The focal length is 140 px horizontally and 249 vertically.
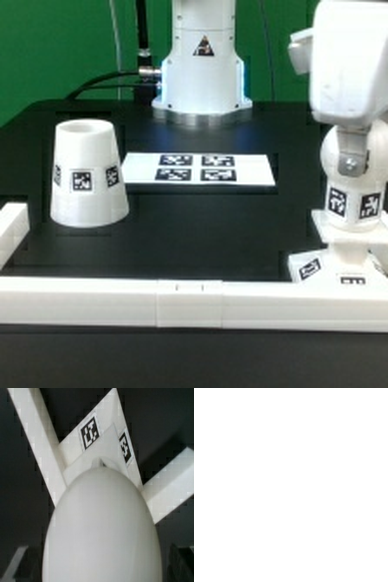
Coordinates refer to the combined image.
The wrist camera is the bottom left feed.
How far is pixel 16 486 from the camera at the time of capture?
203 mm

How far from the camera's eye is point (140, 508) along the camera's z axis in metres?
0.062

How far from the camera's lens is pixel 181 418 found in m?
0.181

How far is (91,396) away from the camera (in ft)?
0.585

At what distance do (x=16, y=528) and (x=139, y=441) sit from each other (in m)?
0.199

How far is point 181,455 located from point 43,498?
0.650 feet

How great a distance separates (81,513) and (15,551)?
21.4 cm

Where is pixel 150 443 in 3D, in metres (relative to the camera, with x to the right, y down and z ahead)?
(0.071, -0.031, 0.188)

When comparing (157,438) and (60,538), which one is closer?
(60,538)

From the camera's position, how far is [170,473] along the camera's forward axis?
0.175m

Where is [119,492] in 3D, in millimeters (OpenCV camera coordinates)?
(10, 2, 63)

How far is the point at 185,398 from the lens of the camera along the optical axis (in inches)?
6.95

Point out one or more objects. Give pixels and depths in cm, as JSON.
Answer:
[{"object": "bulb", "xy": [102, 518], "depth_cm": 5.8}]

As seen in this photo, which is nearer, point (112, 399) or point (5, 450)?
point (112, 399)

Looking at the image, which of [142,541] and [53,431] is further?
[53,431]

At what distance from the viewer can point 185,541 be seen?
0.214 meters

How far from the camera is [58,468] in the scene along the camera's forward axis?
0.167 metres

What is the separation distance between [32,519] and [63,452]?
0.083m
